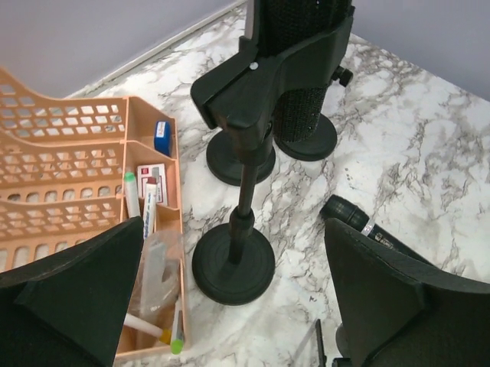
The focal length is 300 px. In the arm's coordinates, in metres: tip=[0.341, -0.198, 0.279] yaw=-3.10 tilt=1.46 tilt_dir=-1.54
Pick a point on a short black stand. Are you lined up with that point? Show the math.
Short black stand: pixel (311, 149)
Going straight down, the gripper lands at: (223, 321)
Gap right in the image ≈ 0.134 m
Gap up in the image ≈ 0.264 m
Image right, in the arm's axes = (cos(yaw), sin(yaw)) = (cos(-3.10), sin(-3.10)) = (-0.999, -0.042)
Image up, in the arm's axes = (-sin(yaw), cos(yaw)) = (0.042, -0.999)
Move = gap right × image right + gap up × image up = 0.134 × (-0.999, -0.042) + 0.264 × (0.042, -0.999) = (-0.123, -0.269) m
Goal = tip + move = (0.341, -0.198) + (-0.123, -0.269) = (0.218, -0.467) m
Distance to move = √((-0.123)² + (-0.269)²) = 0.296 m
Lined up (within 0.02 m)? 0.296 ≥ 0.02, so no
